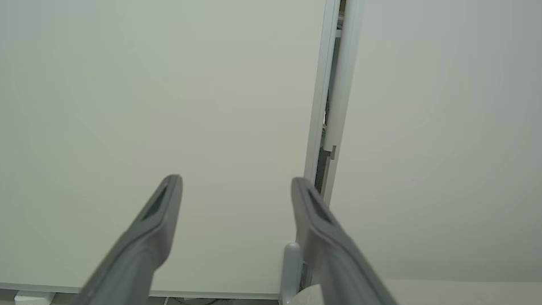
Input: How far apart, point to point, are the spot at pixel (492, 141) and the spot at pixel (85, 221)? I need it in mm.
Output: 1007
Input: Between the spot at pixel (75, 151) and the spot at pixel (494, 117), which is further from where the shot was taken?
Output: spot at pixel (494, 117)
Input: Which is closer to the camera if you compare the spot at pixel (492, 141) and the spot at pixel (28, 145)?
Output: spot at pixel (28, 145)
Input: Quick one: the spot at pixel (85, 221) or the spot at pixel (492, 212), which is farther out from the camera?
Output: spot at pixel (492, 212)
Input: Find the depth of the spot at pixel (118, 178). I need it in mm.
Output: 615
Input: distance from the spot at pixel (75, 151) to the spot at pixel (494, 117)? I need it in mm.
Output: 973
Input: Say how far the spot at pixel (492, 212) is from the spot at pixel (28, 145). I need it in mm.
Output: 1158
